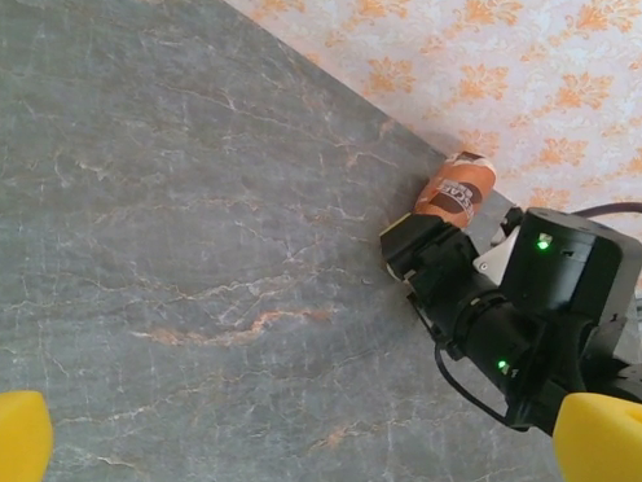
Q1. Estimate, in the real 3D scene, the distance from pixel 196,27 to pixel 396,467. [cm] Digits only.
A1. 42.3

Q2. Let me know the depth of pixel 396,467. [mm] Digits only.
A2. 450

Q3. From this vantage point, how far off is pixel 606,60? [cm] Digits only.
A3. 47.1

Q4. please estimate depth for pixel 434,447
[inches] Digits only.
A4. 19.0

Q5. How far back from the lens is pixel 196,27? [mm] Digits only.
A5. 438

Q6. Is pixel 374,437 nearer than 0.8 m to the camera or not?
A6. yes

